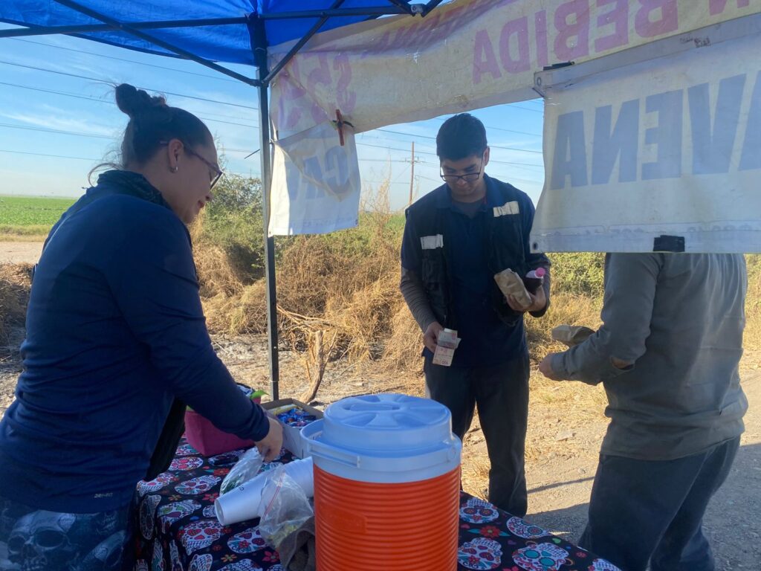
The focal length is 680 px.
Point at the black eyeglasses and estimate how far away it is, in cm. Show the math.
Pixel: (211, 165)
Edge pixels: (159, 140), (220, 178)
Size in the image = √((220 - 159)² + (178 - 140)²) = 72 px
Real size ≈ 16.2 cm
Depth = focal length · real size / size in the image = 680 · 16.2 / 72 = 153.0 cm
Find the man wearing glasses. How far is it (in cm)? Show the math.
Pixel: (473, 299)
Edge pixels: (455, 117), (501, 506)
Size in the image = √((501 - 455)² + (506 - 117)²) = 392 px
Real size ≈ 133.6 cm
Depth = focal length · real size / size in the image = 680 · 133.6 / 392 = 231.8 cm
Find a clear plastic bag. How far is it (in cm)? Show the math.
Pixel: (282, 508)
Edge pixels: (278, 549), (284, 467)
Size in the image = √((284 - 278)² + (549 - 467)²) = 82 px
Real size ≈ 17.2 cm
Depth = focal length · real size / size in the image = 680 · 17.2 / 82 = 142.6 cm
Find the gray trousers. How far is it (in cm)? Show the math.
Pixel: (493, 418)
Edge pixels: (469, 367), (525, 513)
Size in the image = √((525 - 469)² + (513 - 367)²) = 156 px
Real size ≈ 54.0 cm
Depth = focal length · real size / size in the image = 680 · 54.0 / 156 = 235.4 cm
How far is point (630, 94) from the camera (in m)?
1.422
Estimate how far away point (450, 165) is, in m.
2.215
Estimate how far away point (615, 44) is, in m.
1.429
